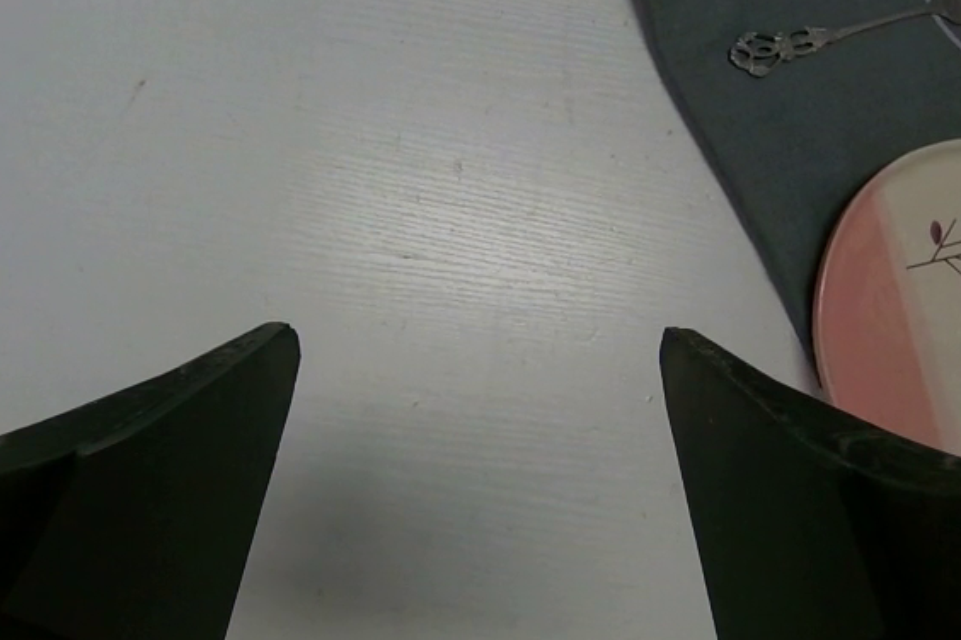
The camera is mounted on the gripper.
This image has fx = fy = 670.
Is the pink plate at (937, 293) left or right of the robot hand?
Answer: right
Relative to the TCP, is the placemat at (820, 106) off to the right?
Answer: yep
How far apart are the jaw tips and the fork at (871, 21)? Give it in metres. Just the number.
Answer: 0.342
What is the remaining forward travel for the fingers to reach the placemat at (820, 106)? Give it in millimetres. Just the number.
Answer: 213
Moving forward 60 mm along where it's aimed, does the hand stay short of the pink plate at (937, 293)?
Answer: yep
